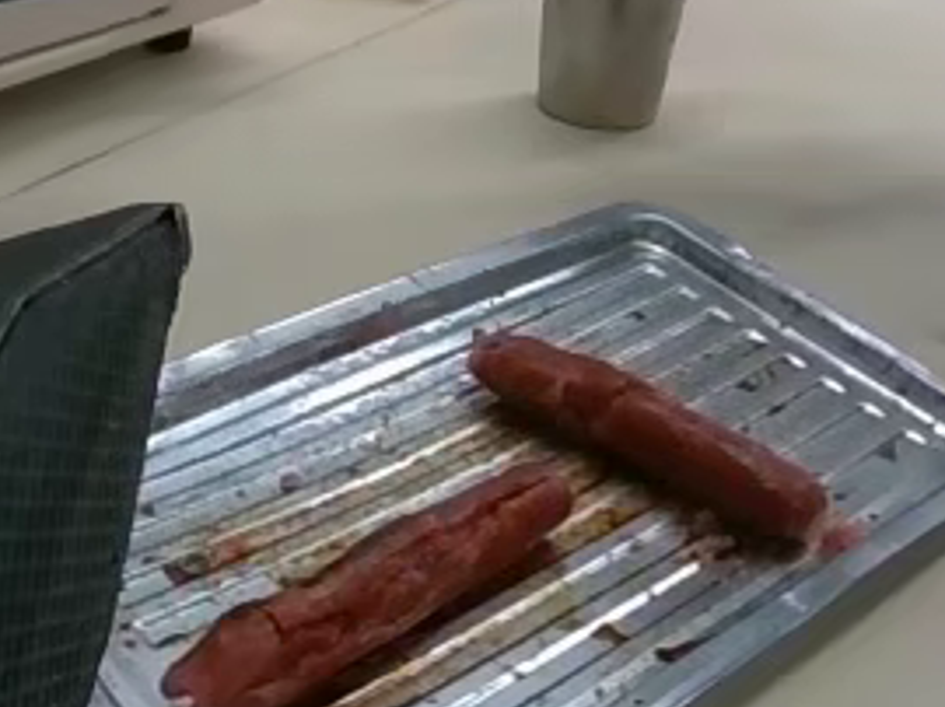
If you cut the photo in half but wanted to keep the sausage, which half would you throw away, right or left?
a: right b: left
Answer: a
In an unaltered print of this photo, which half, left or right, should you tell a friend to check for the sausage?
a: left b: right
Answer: a
